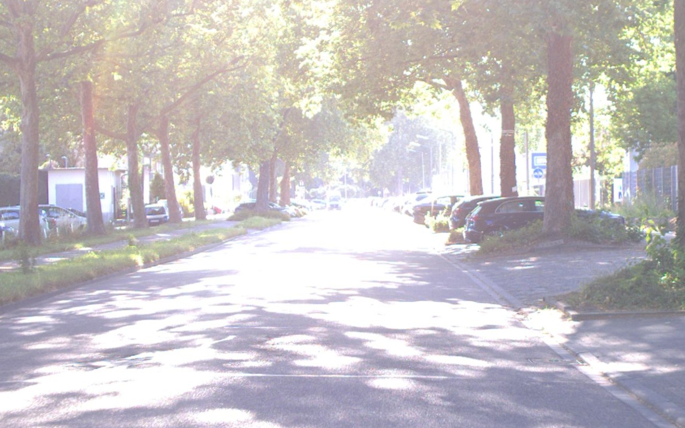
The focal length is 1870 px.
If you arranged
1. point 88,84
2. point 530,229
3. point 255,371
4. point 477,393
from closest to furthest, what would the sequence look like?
1. point 477,393
2. point 255,371
3. point 530,229
4. point 88,84

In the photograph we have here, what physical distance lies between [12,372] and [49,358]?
1.62 metres

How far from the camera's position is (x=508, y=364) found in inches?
698

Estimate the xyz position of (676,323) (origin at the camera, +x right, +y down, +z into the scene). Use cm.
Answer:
(394, 128, 2189)

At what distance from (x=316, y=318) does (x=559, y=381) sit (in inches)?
321

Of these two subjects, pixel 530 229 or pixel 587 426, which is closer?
pixel 587 426

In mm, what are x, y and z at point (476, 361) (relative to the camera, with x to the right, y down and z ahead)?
(1283, 1410, 17867)

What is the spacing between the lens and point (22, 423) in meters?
13.0

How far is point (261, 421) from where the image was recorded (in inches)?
507

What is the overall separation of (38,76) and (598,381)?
5414 centimetres

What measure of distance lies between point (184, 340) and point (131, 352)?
1.65 m

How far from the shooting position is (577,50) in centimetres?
4542

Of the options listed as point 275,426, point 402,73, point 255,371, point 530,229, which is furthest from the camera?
point 402,73

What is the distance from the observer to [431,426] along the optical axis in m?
12.7

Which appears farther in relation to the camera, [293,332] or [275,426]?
[293,332]

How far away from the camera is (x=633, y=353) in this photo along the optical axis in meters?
18.9

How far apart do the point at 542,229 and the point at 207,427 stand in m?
34.0

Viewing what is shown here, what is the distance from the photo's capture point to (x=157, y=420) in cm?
1297

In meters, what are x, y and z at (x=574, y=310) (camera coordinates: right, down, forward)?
(3.05, 1.26, 24.45)

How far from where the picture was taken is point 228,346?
63.3ft

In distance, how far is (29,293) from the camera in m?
29.0

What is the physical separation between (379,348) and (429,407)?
5.60 meters

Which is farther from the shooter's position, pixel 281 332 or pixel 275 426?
pixel 281 332
